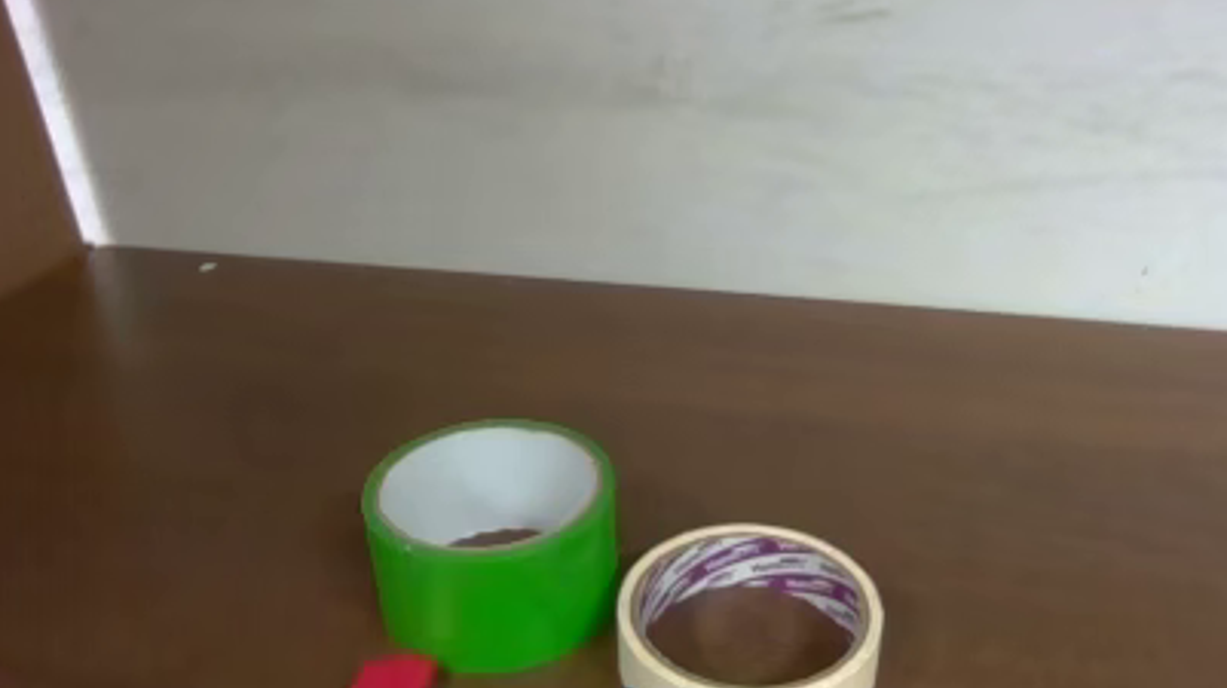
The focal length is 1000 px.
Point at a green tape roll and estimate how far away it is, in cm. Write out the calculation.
Pixel: (494, 600)
Endpoints: (373, 551), (614, 540)
Span in the image = √((614 − 373)² + (551 − 540)²) = 241 px
True span ≈ 8.1 cm
Depth = focal length × true span / span in the image = 1000 × 8.1 / 241 = 33.6 cm
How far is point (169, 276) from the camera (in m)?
0.66
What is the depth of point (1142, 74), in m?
0.54
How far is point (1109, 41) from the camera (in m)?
0.53
